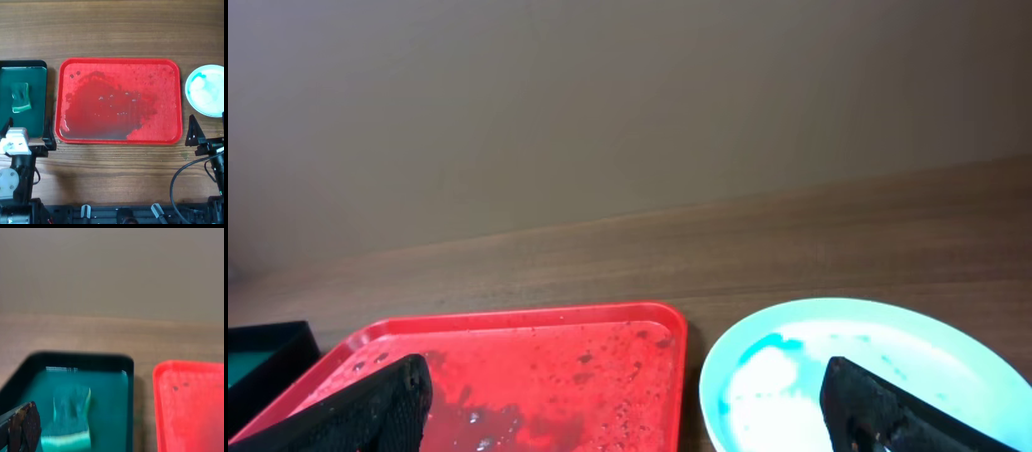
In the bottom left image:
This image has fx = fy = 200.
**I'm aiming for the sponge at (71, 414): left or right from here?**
Left.

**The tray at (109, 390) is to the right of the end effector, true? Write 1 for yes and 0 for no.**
0

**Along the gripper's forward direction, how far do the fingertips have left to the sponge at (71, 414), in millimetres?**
About 128 mm.

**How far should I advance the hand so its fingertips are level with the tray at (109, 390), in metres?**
About 0.201 m.

